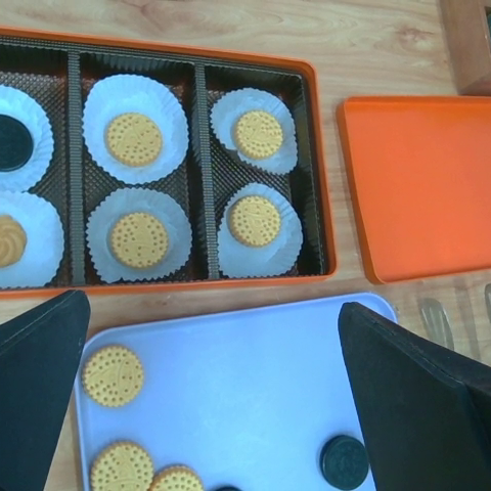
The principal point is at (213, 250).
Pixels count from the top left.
where is the black cookie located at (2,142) relative to the camera? answer as x, y, z in millimetres, using x right, y up, z backward.
(-168, 85, -349)
